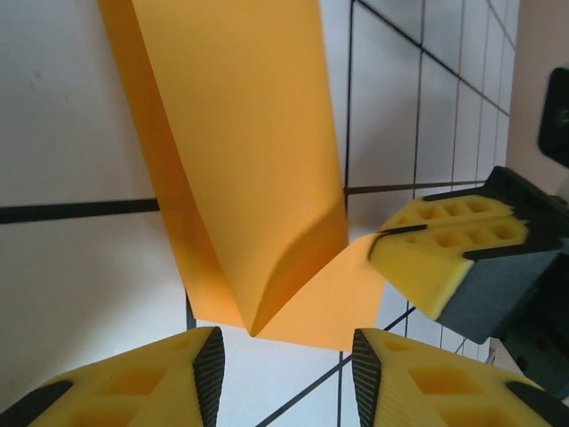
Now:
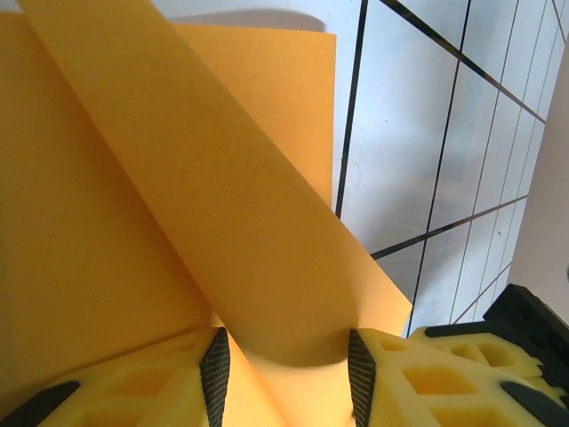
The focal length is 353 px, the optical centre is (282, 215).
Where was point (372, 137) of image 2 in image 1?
[365, 97]
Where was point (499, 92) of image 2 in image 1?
[459, 81]
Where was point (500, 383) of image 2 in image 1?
on the gripper
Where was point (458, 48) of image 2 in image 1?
[419, 42]
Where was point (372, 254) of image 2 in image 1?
[374, 187]
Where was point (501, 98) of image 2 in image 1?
[462, 86]
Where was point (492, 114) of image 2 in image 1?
[456, 98]
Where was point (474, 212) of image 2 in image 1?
[453, 179]
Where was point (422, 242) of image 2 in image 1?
[411, 191]
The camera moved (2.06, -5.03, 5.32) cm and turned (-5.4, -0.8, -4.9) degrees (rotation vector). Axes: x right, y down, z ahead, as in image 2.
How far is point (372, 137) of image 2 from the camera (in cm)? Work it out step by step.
Same point in image 1: (365, 97)
Lens distortion: small
Without the rotation = (365, 97) rotated by (5.4, 0.8, 4.9) degrees = (385, 66)
Shift in y = 66 − 137 = -71 px
Pixels from centre = 66 − 215 = -149 px
Depth = (focal length × move down − pixels from centre × move ahead) / shift = (353 × (-5.03) − (-149) × 5.32) / (-71) = (-1775.59 − (-792.68)) / (-71) = -982.91 / (-71) = 13.8 cm
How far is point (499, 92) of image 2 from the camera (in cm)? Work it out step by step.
Same point in image 1: (459, 81)
Lens distortion: small
Without the rotation = (459, 81) rotated by (5.4, 0.8, 4.9) degrees = (485, 57)
Shift in y = 57 − 92 = -35 px
Pixels from centre = 57 − 215 = -158 px
Depth = (focal length × move down − pixels from centre × move ahead) / shift = (353 × (-5.03) − (-158) × 5.32) / (-35) = (-1775.59 − (-840.56)) / (-35) = -935.03 / (-35) = 26.7 cm
